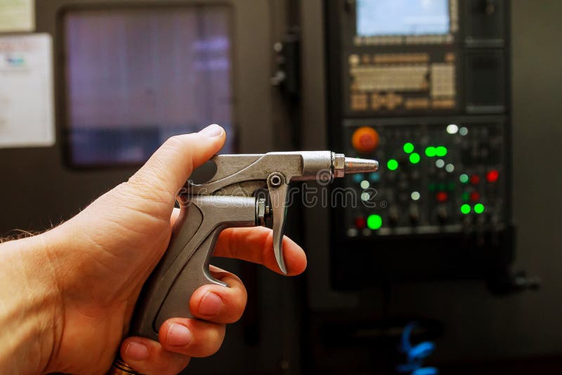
* **length estimate for the gun trigger (cm):** 5.2
* **the metal nozzle at pixel column 352, row 165 longest visible dimension (cm):** 2.4
* **d(the metal nozzle at pixel column 352, row 165, the gun trigger at pixel column 278, row 214) (cm):** 4.6
